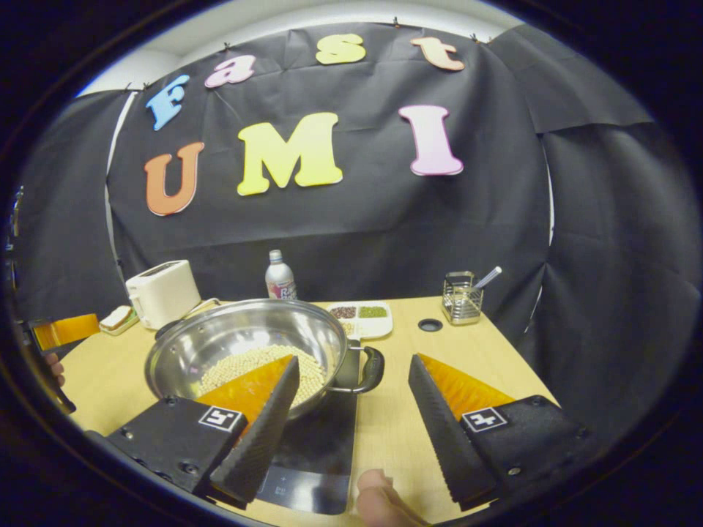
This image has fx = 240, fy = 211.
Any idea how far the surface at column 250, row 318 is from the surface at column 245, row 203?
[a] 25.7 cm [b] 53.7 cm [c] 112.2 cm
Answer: [b] 53.7 cm
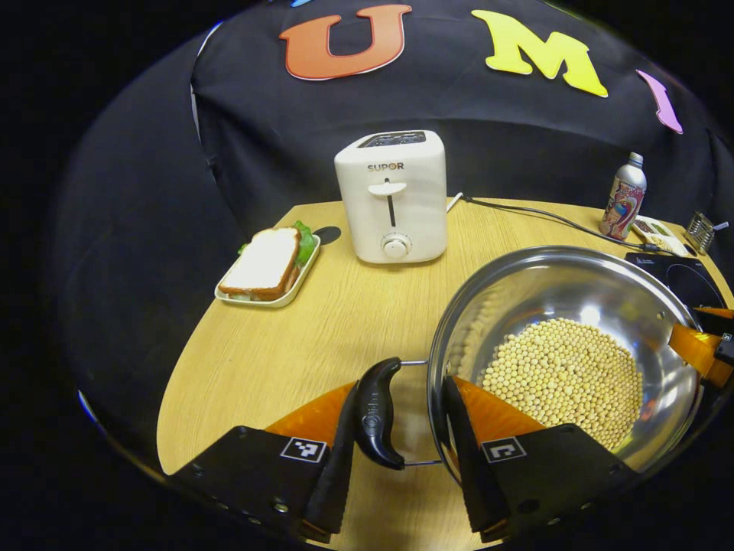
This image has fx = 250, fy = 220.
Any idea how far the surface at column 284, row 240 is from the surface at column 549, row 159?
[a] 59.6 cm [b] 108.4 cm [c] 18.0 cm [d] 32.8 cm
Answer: [a] 59.6 cm
